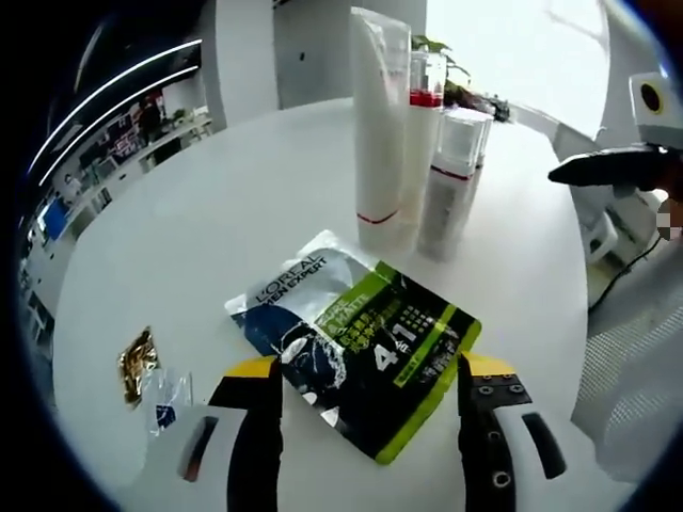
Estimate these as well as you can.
[INFO] nearest pick (the spot at column 335, row 96, the spot at column 401, row 146): spot at column 401, row 146
[INFO] depth reading for the spot at column 535, row 314 (cm): 15.0
[INFO] estimated 3D distance, the spot at column 274, row 306 to the spot at column 335, row 96 (cm): 287.2
[INFO] depth order the spot at column 237, row 238 vs the spot at column 234, row 322 - farther: spot at column 237, row 238
